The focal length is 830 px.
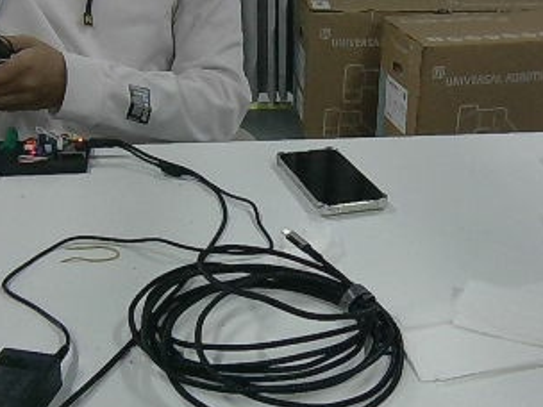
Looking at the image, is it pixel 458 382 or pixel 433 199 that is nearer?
pixel 458 382

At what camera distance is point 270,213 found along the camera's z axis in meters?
0.89

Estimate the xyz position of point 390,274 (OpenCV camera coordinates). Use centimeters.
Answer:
(11.1, 6.6, 77.2)

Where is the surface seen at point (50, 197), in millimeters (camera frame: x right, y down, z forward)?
(-242, -6, 923)

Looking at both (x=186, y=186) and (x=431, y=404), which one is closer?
(x=431, y=404)

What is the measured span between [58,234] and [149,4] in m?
0.57

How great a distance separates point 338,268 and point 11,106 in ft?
1.83

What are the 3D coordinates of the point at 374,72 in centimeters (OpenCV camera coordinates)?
(36.2, -46.0, 294.7)

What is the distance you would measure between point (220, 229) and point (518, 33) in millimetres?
2012

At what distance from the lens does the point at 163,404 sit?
60.6 cm

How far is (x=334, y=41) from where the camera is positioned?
290.9 centimetres

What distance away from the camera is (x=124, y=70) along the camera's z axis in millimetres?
1235

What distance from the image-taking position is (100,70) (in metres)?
1.21

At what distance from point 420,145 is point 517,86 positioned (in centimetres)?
164.7

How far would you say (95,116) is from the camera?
120.1cm

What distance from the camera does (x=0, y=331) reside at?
692mm

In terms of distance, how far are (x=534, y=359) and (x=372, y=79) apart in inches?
93.58

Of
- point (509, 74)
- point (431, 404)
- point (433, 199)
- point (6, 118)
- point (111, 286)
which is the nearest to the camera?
point (431, 404)

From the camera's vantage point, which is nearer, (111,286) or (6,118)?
(111,286)

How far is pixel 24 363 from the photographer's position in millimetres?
604

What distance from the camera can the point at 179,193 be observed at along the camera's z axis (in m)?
0.93

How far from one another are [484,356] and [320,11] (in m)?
2.35

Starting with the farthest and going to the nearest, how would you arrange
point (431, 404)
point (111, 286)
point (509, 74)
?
1. point (509, 74)
2. point (111, 286)
3. point (431, 404)
